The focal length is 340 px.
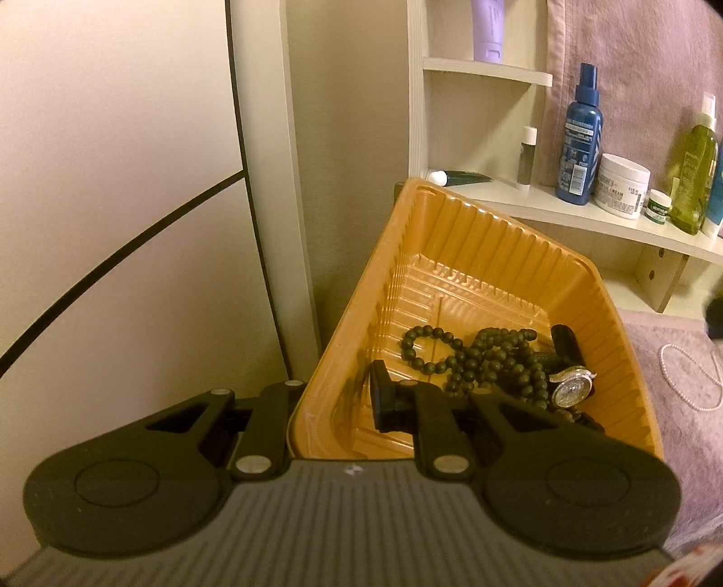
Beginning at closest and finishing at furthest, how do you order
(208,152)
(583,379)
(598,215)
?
(583,379)
(598,215)
(208,152)

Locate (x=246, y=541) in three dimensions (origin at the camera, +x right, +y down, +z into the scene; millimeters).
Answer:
(-19, 40, 41)

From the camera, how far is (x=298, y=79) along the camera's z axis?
0.355 m

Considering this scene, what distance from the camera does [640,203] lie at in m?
0.266

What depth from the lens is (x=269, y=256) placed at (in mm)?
468

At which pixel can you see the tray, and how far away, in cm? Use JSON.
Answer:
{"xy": [457, 252], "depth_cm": 30.6}

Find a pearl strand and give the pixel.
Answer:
[691, 379]

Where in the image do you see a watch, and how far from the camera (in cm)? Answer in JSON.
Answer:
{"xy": [573, 389], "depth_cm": 18.3}

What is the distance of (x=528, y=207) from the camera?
291 millimetres

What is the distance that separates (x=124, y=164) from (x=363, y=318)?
25.3 centimetres

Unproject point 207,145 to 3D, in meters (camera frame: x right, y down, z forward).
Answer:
(-0.168, -0.158, 0.316)

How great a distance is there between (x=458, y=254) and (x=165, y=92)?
1.056 feet

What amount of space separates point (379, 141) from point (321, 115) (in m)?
0.081

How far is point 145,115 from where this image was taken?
8.96 inches

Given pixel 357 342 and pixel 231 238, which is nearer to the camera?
pixel 357 342

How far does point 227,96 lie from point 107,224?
202 millimetres

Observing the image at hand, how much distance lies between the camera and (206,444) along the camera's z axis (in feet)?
0.213

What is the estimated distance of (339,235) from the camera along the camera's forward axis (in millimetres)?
483

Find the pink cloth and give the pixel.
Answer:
(678, 451)

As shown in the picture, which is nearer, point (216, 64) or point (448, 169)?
point (216, 64)

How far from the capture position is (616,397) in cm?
17.0
